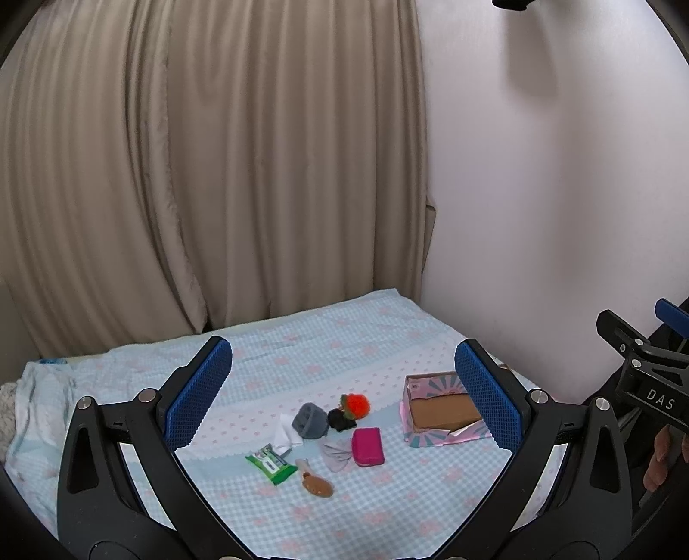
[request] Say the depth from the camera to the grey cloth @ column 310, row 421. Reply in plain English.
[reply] Its depth is about 573 mm.
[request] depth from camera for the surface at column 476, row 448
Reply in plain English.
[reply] Its depth is about 488 mm.
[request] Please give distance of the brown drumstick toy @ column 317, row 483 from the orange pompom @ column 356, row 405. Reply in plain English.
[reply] Approximately 241 mm.
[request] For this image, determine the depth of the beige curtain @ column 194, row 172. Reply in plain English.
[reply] Its depth is about 814 mm.
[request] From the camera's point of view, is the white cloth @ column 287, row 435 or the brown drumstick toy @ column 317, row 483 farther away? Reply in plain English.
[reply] The white cloth is deeper.
